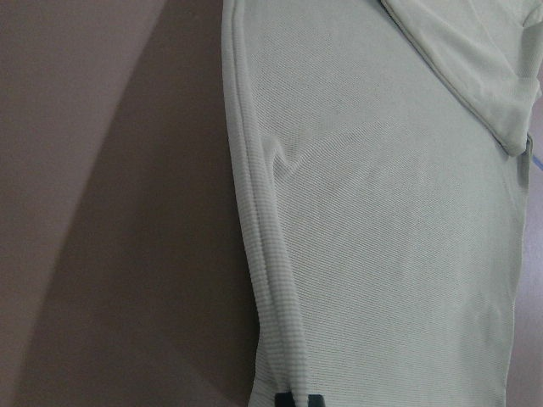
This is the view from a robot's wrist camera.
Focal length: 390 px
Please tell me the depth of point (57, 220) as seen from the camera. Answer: 8.1 inches
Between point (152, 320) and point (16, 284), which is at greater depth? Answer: point (152, 320)
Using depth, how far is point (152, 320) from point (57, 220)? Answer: 3.0 inches
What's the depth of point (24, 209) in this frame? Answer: 7.7 inches
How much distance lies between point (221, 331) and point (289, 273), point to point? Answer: 3.8 inches
